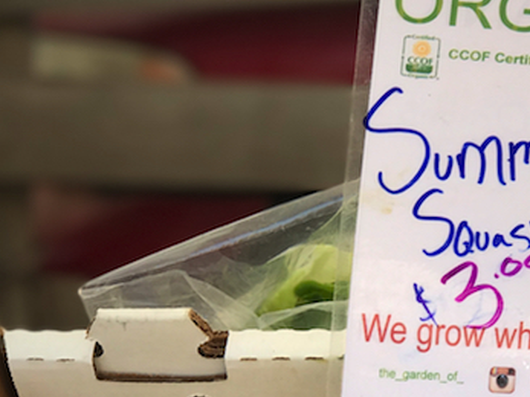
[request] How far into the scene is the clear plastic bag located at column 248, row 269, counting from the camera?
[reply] 97.4 cm.
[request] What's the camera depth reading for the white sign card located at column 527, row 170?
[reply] 89.4 cm.
